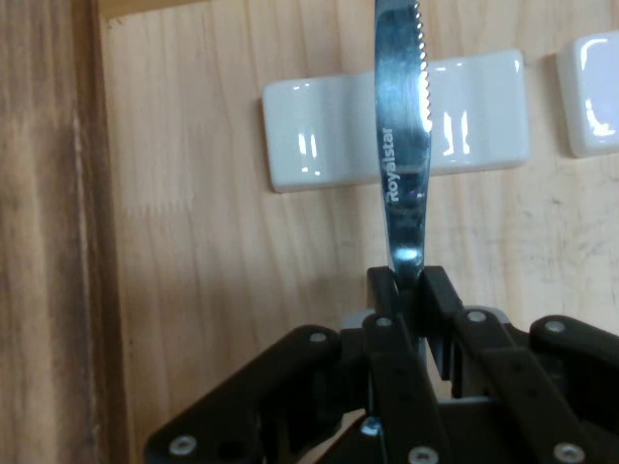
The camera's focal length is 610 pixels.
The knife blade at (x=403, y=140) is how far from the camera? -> The camera is 7.1 in from the knife blade at (x=403, y=140).
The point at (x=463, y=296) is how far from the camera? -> The camera is 9.7 in from the point at (x=463, y=296).
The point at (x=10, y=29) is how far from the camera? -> The camera is 6.7 in from the point at (x=10, y=29).
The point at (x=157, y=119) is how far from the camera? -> The camera is 10.8 in from the point at (x=157, y=119).
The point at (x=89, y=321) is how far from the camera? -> The camera is 6.2 in from the point at (x=89, y=321).
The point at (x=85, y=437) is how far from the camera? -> The camera is 6.1 in from the point at (x=85, y=437).
